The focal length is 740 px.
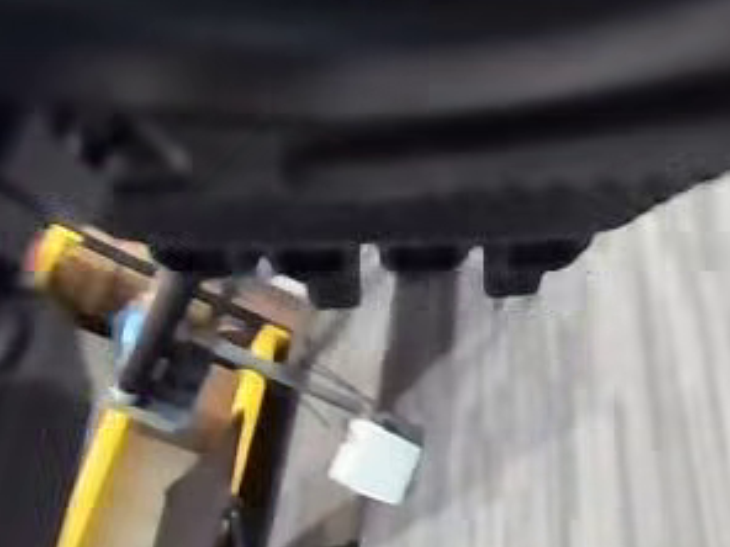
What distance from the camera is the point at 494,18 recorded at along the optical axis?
0.051 metres

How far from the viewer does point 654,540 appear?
0.915m

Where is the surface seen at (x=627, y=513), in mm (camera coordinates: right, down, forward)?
(339, 313, 967)

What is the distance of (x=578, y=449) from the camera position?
3.595 feet

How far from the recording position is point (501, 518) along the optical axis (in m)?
1.158

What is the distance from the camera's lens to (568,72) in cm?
5.4

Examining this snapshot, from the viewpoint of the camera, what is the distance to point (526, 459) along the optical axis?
46.24 inches

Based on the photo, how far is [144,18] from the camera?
0.158 feet

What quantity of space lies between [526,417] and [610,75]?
4.005 feet

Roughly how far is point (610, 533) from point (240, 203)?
1.028 m

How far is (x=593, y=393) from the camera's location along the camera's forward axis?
1.130 meters

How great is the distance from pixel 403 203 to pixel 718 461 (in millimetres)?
958

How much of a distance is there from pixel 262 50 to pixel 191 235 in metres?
0.026

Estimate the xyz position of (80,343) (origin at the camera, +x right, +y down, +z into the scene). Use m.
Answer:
(-0.027, 0.006, 0.067)

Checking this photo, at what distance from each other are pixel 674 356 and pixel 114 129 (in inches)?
42.44

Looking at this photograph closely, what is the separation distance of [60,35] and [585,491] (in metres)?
1.095

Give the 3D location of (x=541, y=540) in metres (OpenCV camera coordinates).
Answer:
(0.256, 0.389, 1.062)

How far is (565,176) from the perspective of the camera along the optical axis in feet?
0.215
